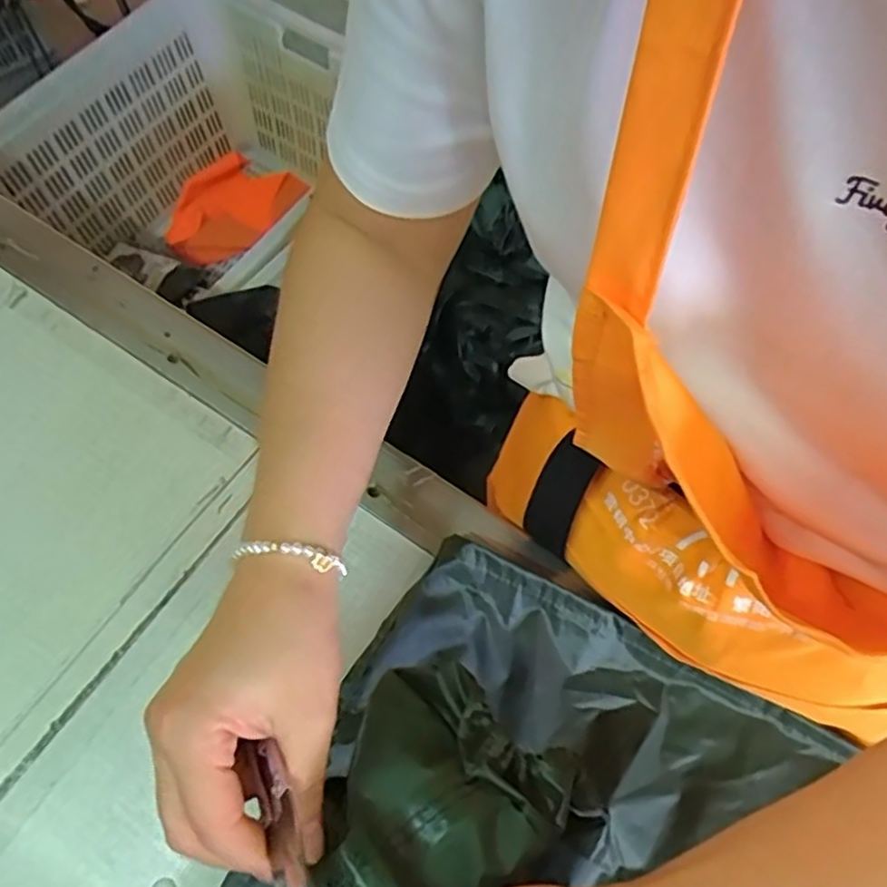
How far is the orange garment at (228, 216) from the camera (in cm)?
164.7
